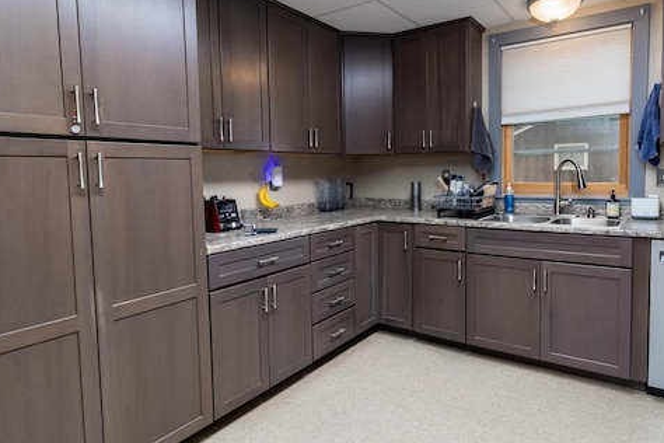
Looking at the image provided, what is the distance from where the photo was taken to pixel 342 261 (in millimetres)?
2856

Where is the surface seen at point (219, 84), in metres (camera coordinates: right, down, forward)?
(-0.63, -0.78, 2.40)

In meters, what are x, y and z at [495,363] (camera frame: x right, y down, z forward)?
(1.08, 0.93, 2.69)

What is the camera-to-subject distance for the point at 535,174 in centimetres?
307

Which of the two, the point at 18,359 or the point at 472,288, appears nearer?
the point at 18,359

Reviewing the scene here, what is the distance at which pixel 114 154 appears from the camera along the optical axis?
166 centimetres

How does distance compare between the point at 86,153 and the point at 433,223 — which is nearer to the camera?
the point at 86,153

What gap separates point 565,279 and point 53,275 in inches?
98.1

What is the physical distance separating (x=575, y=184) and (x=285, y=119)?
213 cm

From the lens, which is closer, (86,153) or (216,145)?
(86,153)

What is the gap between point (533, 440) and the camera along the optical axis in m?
1.91

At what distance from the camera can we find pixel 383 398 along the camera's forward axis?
7.71 ft

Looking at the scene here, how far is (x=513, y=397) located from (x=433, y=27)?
102 inches

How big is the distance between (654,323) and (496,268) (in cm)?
88

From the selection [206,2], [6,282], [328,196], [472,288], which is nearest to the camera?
[6,282]

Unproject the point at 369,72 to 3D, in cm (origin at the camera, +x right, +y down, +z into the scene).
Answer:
(31, -122, 332)

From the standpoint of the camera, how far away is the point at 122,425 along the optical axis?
1757 mm

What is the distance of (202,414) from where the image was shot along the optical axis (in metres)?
2.04

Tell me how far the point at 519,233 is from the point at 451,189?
0.74 metres

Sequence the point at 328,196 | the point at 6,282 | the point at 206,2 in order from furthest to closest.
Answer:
the point at 328,196, the point at 206,2, the point at 6,282

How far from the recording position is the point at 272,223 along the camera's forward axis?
2992 mm

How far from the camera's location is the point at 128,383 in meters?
1.76

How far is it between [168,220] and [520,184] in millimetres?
2532
